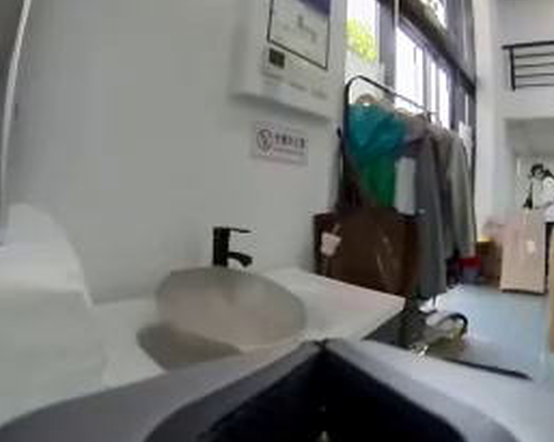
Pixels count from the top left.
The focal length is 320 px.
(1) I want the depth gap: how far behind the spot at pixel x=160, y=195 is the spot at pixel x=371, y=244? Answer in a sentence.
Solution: How much farther the spot at pixel x=371, y=244 is than the spot at pixel x=160, y=195 from the camera: 270 mm.
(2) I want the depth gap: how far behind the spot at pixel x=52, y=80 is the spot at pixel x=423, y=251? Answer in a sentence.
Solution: How much farther the spot at pixel x=423, y=251 is than the spot at pixel x=52, y=80 from the camera: 572 mm.
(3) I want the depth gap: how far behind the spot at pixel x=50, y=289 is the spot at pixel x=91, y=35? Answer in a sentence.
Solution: How much farther the spot at pixel x=91, y=35 is than the spot at pixel x=50, y=289 from the camera: 389 mm.
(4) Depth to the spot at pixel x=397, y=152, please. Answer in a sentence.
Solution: The z-distance from the camera to the spot at pixel x=397, y=152 is 1204 mm.
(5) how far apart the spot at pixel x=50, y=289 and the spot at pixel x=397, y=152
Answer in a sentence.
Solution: Measured in 3D, the distance from the spot at pixel x=50, y=289 to the spot at pixel x=397, y=152 is 1225 mm.
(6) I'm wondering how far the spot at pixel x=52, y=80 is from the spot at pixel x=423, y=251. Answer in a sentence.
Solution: The distance separating the spot at pixel x=423, y=251 and the spot at pixel x=52, y=80 is roughly 1213 mm.
